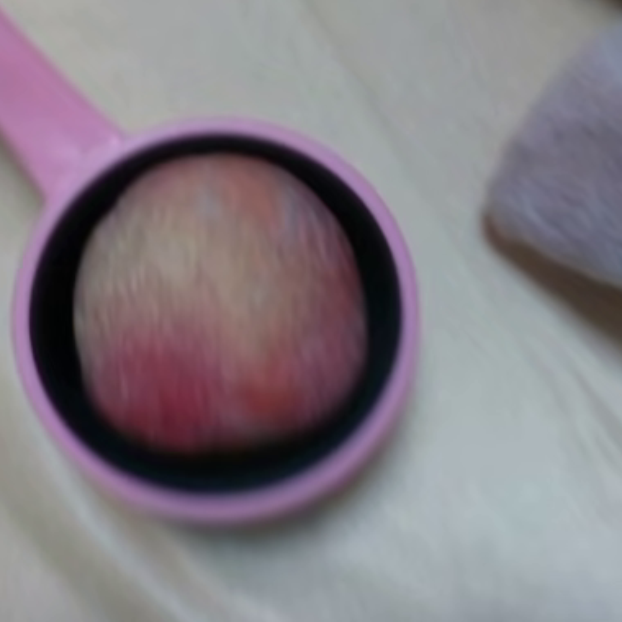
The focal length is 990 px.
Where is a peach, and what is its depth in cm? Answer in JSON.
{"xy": [223, 315], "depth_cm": 20.3}
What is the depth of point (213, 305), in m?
0.20
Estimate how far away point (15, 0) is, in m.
0.26
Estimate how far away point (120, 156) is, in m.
0.22
